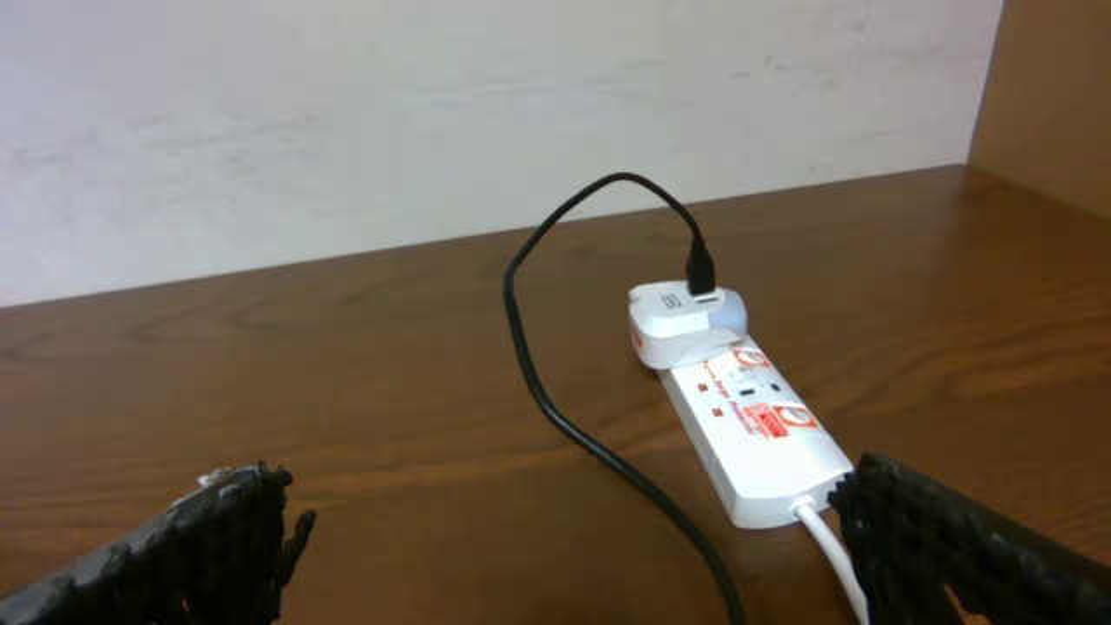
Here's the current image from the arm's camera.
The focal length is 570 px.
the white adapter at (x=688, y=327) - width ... 0.07 meters.
